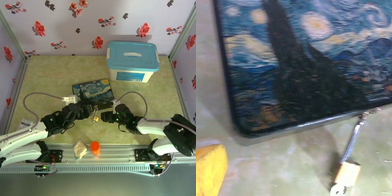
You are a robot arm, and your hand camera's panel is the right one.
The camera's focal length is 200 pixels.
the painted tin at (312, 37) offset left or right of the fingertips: left by 0.5 inches
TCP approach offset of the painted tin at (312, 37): 4.4 inches
